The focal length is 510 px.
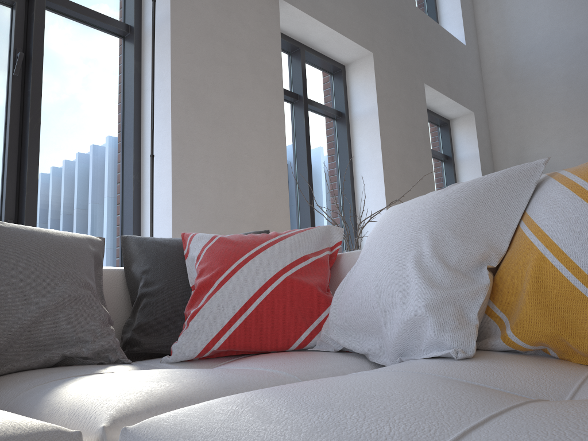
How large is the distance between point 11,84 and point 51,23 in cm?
53

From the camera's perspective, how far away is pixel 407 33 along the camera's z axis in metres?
5.57

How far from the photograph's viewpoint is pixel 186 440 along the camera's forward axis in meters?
0.56

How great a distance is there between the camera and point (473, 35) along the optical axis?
7.06 meters

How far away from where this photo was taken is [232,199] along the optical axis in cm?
332

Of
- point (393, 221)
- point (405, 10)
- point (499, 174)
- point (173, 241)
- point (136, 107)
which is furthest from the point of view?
point (405, 10)

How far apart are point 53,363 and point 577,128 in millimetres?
6537

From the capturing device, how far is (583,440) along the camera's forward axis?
1.27 ft

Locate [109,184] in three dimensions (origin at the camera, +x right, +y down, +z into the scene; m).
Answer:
(-1.16, -0.23, 3.21)

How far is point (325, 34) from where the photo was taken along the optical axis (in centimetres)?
458

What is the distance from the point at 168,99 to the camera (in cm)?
310

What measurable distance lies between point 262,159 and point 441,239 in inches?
103

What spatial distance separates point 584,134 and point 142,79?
5264 millimetres

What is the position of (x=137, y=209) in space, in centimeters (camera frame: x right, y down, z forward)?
(-98, -7, 318)

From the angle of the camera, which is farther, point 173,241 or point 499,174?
point 173,241

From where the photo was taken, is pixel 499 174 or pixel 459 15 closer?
pixel 499 174

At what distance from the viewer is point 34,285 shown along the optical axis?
1236 millimetres

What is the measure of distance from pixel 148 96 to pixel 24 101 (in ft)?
2.37

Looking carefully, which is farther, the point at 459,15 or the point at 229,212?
the point at 459,15

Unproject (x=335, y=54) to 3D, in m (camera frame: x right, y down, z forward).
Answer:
(0.40, -1.61, 4.95)

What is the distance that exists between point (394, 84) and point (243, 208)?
8.52 ft

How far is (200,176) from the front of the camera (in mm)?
3153

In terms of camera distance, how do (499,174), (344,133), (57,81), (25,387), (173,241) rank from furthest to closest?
(344,133)
(57,81)
(173,241)
(499,174)
(25,387)
